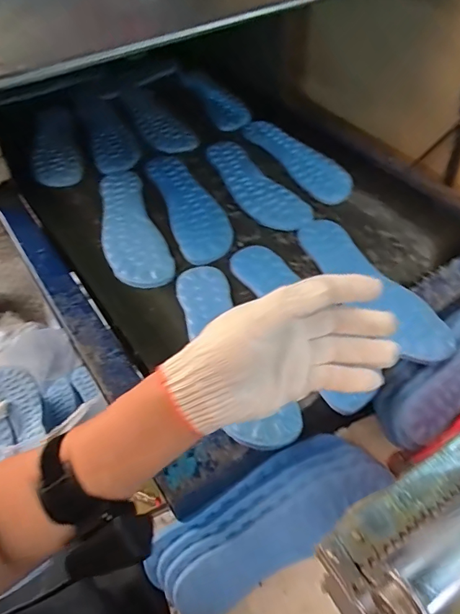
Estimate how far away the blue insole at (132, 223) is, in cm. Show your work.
Edges: (106, 175), (154, 288)
Actual span: about 18.5 cm
Apparent span = sqrt((154 - 106)^2 + (288 - 175)^2) = 123 px
Focal length: about 440 px
Distance = focal length * actual span / apparent span = 440 * 18.5 / 123 = 66.2 cm
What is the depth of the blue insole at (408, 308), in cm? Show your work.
Edges: (311, 221), (443, 359)
Actual span: about 24.8 cm
Apparent span = sqrt((443 - 311)^2 + (359 - 221)^2) = 191 px
Distance = focal length * actual span / apparent span = 440 * 24.8 / 191 = 57.1 cm
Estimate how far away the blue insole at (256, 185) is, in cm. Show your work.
Edges: (208, 147), (301, 227)
Actual span: about 20.1 cm
Apparent span = sqrt((301 - 208)^2 + (227 - 147)^2) = 123 px
Distance = focal length * actual span / apparent span = 440 * 20.1 / 123 = 71.9 cm
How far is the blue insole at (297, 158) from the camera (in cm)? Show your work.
Edges: (250, 122), (347, 198)
Actual span: about 21.5 cm
Apparent span = sqrt((347 - 250)^2 + (198 - 122)^2) = 123 px
Distance = focal length * actual span / apparent span = 440 * 21.5 / 123 = 76.9 cm
